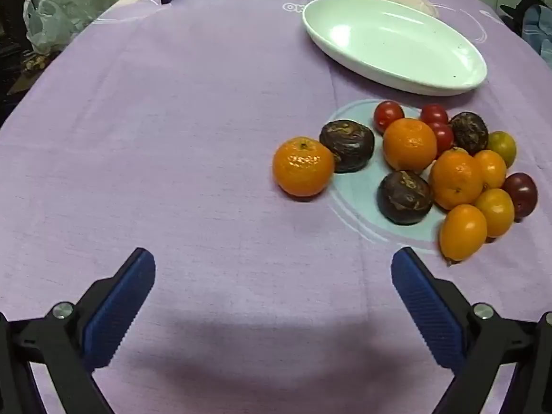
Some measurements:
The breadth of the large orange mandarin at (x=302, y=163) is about 0.041 metres.
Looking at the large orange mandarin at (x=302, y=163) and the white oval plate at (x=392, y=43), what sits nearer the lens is the large orange mandarin.
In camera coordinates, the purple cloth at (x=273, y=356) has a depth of 0.138 metres.
